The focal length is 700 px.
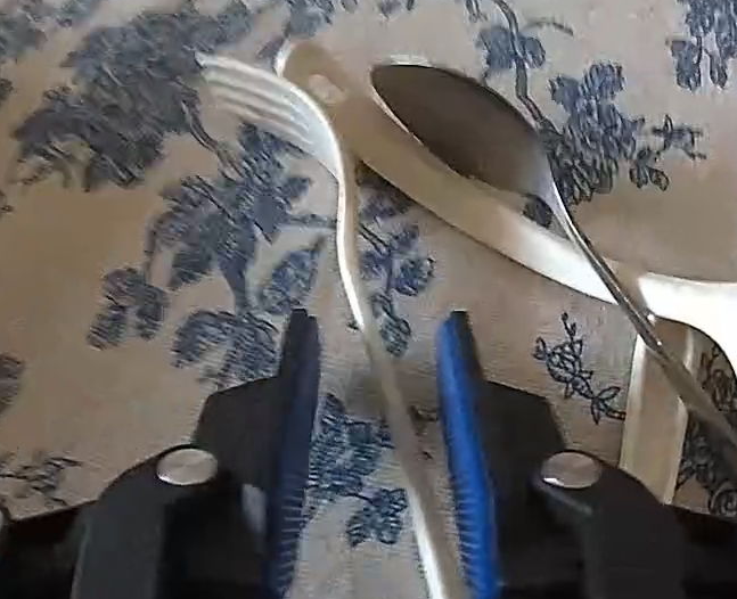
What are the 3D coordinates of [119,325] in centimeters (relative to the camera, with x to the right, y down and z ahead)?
(-5.2, 0.7, 14.0)

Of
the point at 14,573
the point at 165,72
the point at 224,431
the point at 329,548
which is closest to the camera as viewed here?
the point at 14,573

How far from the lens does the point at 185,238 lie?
0.149m

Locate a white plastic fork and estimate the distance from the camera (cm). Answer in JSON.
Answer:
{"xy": [349, 215], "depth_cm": 14.7}

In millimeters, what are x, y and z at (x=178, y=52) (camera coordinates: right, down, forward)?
(-51, -64, 174)

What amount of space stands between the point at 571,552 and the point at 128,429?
3.52 inches

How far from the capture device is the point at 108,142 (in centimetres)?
16.1

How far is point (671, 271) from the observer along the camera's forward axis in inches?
5.63

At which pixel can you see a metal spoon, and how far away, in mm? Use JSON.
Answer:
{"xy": [463, 124], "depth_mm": 143}

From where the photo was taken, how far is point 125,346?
5.45 inches

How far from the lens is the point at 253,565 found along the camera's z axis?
73 mm

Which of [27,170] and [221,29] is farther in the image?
[221,29]

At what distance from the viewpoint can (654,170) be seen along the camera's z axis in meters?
0.155

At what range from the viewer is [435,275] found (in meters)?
0.145

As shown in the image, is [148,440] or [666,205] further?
[666,205]

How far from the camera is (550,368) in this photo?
0.443 feet

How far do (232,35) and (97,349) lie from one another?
92 mm

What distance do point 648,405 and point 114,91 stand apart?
0.146 m

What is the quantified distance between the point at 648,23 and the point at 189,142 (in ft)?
0.428
